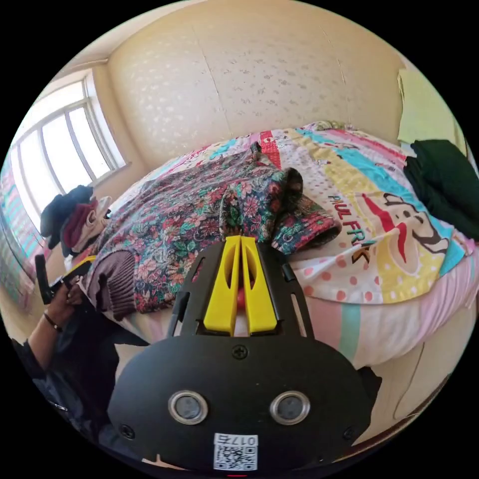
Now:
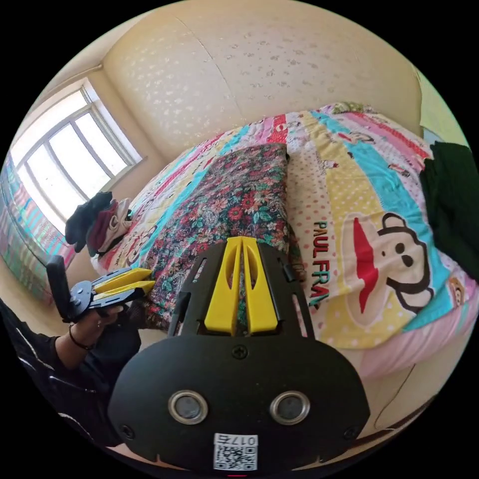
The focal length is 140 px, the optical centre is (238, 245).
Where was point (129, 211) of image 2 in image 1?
[109, 211]
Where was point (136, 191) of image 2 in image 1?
[116, 197]
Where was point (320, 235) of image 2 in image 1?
[337, 204]
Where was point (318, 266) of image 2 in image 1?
[348, 226]
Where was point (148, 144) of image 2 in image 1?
[134, 150]
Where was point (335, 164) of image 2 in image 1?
[328, 162]
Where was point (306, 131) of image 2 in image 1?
[294, 141]
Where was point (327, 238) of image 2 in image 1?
[346, 205]
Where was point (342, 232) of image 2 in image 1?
[356, 201]
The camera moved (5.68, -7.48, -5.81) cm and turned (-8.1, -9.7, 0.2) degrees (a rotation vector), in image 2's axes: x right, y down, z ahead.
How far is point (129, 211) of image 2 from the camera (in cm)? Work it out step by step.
Match in image 1: (109, 211)
Lens distortion: too large to triangulate
Estimated depth ≈ 78.7 cm
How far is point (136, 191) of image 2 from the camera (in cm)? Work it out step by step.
Match in image 1: (116, 197)
Lens distortion: too large to triangulate
Estimated depth ≈ 148.1 cm
